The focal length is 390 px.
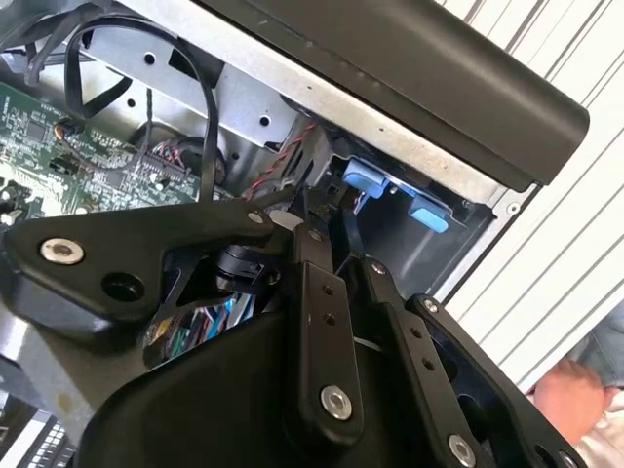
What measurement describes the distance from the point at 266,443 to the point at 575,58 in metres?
0.345

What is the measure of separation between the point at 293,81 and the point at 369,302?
2.89 inches

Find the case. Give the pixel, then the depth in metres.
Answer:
[409,58], 0.121 metres

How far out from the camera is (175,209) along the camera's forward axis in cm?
9.4

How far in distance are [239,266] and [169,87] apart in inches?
4.98

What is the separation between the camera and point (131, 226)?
8.1 centimetres

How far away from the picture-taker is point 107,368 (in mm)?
64

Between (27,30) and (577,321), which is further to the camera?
(577,321)

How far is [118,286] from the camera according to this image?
70mm

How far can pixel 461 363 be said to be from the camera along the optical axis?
4.02 inches

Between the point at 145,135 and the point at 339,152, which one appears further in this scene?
the point at 145,135

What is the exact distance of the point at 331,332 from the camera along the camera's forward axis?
79mm

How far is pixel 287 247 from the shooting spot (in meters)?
0.113

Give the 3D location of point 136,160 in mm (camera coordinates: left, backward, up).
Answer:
(126, -277, 53)

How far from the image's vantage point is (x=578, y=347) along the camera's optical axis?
64.4 cm

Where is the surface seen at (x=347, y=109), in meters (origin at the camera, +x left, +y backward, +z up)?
(-0.012, -0.128, 0.041)

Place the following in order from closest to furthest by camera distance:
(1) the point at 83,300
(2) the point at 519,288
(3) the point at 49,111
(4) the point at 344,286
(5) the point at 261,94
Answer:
1. (1) the point at 83,300
2. (4) the point at 344,286
3. (5) the point at 261,94
4. (3) the point at 49,111
5. (2) the point at 519,288
